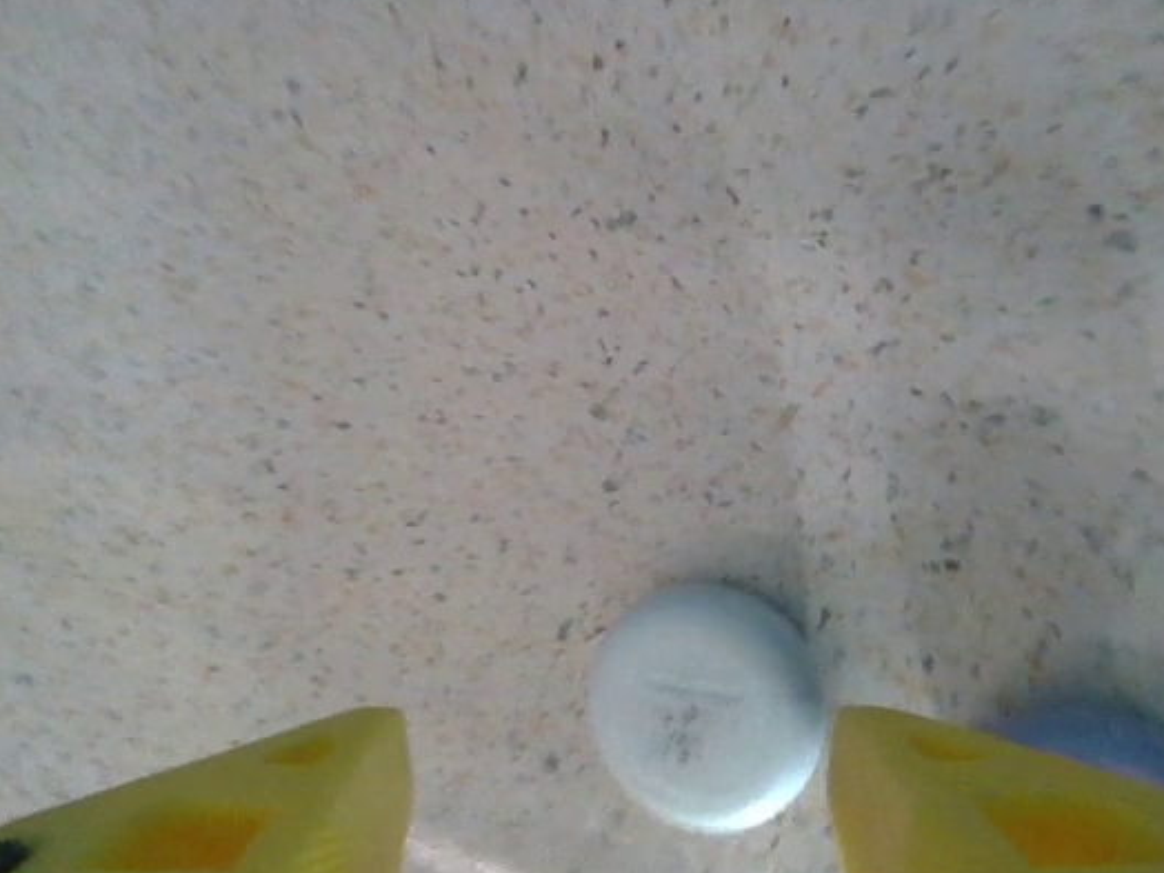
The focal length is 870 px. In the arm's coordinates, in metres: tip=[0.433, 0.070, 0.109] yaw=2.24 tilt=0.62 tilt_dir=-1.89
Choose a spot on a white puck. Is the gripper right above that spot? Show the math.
White puck: pixel (707, 705)
Where the gripper would land: (773, 620)
Gap right in the image ≈ -0.012 m
Gap up in the image ≈ -0.016 m
Image right, in the arm's axes = (cos(yaw), sin(yaw)) = (cos(2.24), sin(2.24)) = (-0.620, 0.784)
Image up, in the arm's axes = (-sin(yaw), cos(yaw)) = (-0.784, -0.620)
Move = gap right × image right + gap up × image up = -0.012 × (-0.620, 0.784) + (-0.016) × (-0.784, -0.620) = (0.020, 0.001) m
Target = tip + move = (0.433, 0.070) + (0.020, 0.001) = (0.453, 0.071) m
Length of the move = √(0.020² + 0.001²) = 0.02002 m
Lined up (within 0.02 m)? 0.02002 ≥ 0.02, so no
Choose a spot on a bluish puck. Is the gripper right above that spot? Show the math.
Bluish puck: pixel (1114, 740)
Where the gripper would land: (773, 620)
Gap right in the image ≈ 0.059 m
Gap up in the image ≈ -0.016 m
Image right, in the arm's axes = (cos(yaw), sin(yaw)) = (cos(2.24), sin(2.24)) = (-0.620, 0.784)
Image up, in the arm's axes = (-sin(yaw), cos(yaw)) = (-0.784, -0.620)
Move = gap right × image right + gap up × image up = 0.059 × (-0.620, 0.784) + (-0.016) × (-0.784, -0.620) = (-0.024, 0.056) m
Target = tip + move = (0.433, 0.070) + (-0.024, 0.056) = (0.409, 0.126) m
Length of the move = √((-0.024)² + 0.056²) = 0.061 m
Lined up (within 0.02 m)? 0.061 ≥ 0.02, so no
